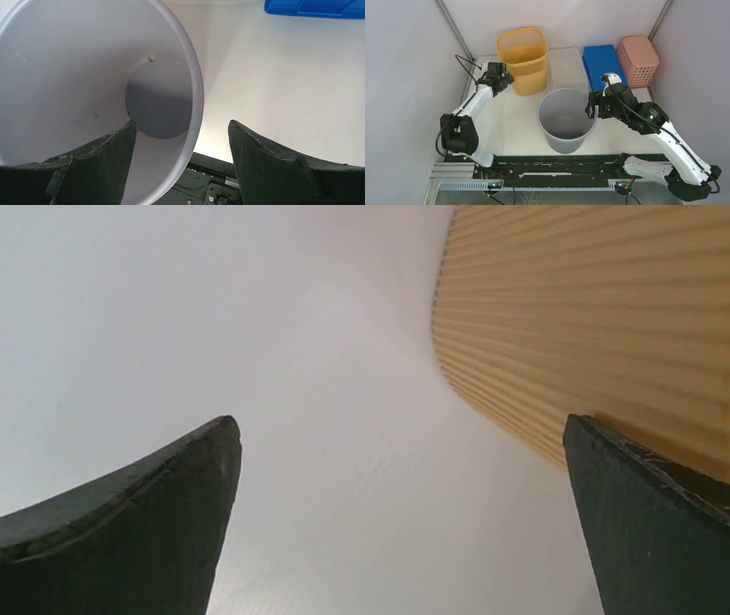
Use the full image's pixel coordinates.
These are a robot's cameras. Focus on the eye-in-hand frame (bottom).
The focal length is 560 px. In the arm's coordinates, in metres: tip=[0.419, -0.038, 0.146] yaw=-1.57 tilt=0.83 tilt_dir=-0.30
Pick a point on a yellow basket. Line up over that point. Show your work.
Yellow basket: at (699, 246)
Spot straight below the gripper: (322, 374)
Offset right in the picture: about 0.056 m
Offset up in the picture: about 0.046 m
Picture right, in the arm's axes = (cos(yaw), sin(yaw)) = (cos(-1.57), sin(-1.57)) = (0.001, -1.000)
Picture up, in the arm's axes = (-sin(yaw), cos(yaw)) = (1.000, 0.001)
Move = offset right * picture right + offset up * picture up = 0.056 * (0.001, -1.000) + 0.046 * (1.000, 0.001) = (0.046, -0.056) m
New position = tip + move = (0.419, -0.038) + (0.046, -0.056) = (0.465, -0.094) m
Distance to move = sqrt(0.046^2 + (-0.056)^2) = 0.072 m
Lined up to begin with (within 0.02 m)? 0.072 >= 0.02, so no
